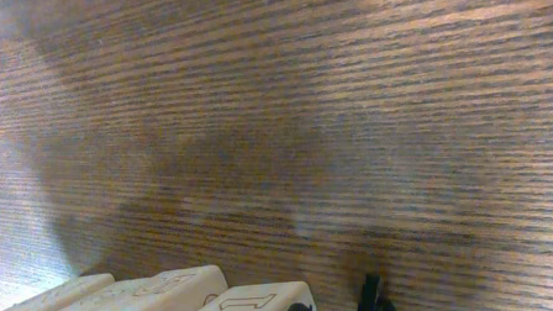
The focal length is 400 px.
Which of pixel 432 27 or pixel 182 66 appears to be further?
pixel 182 66

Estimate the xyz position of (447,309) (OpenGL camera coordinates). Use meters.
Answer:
(0.039, -0.035, -0.086)

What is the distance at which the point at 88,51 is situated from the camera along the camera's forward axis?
0.141 m

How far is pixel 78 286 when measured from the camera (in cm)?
15.3

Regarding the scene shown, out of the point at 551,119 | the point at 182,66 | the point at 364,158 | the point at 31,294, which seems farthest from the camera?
the point at 31,294

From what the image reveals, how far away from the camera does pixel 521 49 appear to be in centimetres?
7.0

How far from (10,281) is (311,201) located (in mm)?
196

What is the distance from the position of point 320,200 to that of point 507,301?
0.156 ft

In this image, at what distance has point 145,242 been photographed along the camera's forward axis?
146 millimetres

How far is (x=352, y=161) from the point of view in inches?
3.67

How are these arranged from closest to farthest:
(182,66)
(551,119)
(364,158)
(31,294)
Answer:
1. (551,119)
2. (364,158)
3. (182,66)
4. (31,294)

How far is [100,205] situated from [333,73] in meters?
0.109

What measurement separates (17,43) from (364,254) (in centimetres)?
15.4

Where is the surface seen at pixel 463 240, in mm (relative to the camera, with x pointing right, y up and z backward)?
(40, -18, -82)

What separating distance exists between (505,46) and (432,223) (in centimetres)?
3.9

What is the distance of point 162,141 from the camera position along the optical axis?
12.9cm

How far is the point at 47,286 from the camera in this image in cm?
19.6

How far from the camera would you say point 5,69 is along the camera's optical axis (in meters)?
0.175

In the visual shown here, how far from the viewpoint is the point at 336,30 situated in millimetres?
90

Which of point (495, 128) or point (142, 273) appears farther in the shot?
point (142, 273)

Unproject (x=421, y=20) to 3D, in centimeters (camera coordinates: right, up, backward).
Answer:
(2.9, 2.7, -7.9)

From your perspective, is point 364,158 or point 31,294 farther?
point 31,294

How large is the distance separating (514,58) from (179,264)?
0.115m
